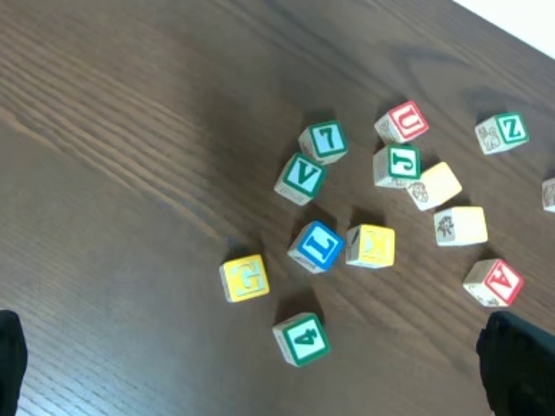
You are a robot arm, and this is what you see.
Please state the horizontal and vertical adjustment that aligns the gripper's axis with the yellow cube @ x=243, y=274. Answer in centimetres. Move the gripper 0.4 centimetres to the left and 15.2 centimetres down.
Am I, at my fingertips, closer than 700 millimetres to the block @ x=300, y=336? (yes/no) yes
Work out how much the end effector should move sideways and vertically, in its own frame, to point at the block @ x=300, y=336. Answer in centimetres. Aligning the claw with the block @ x=300, y=336 in gripper coordinates takes 3.9 centimetres to the right and 19.1 centimetres down.
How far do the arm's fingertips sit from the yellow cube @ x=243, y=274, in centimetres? 26.2 centimetres from the fingertips.
